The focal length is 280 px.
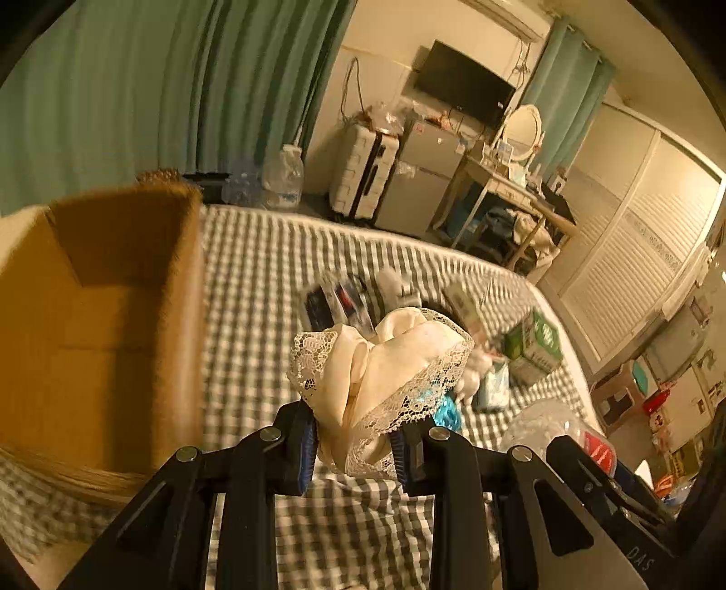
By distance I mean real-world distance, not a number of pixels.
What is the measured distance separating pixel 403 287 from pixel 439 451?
0.345m

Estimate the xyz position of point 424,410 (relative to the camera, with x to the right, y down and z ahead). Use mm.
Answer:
(25, 35, 89)

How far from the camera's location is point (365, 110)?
150.8cm

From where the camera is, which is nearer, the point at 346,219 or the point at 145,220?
the point at 145,220

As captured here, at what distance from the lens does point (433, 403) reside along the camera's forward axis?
0.090 m

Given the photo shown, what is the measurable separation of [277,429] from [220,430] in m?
0.208

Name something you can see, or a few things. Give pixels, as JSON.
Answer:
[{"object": "cream lace-trimmed cloth", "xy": [381, 368]}, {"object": "open cardboard box", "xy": [105, 318]}]

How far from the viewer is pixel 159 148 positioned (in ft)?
3.868

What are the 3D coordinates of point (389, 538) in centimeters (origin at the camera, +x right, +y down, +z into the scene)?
(3.8, 23.0, 20.8)

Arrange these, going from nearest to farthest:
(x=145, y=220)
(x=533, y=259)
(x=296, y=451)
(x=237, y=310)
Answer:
1. (x=296, y=451)
2. (x=145, y=220)
3. (x=237, y=310)
4. (x=533, y=259)

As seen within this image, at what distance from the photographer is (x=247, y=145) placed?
1635mm

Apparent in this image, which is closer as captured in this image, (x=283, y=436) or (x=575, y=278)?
(x=283, y=436)

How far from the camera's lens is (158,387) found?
0.128 metres

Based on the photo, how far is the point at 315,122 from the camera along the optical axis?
1.555 metres

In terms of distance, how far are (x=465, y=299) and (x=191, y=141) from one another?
2051mm

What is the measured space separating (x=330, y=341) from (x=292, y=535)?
223mm

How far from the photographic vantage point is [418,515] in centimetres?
23.2

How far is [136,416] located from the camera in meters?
0.205
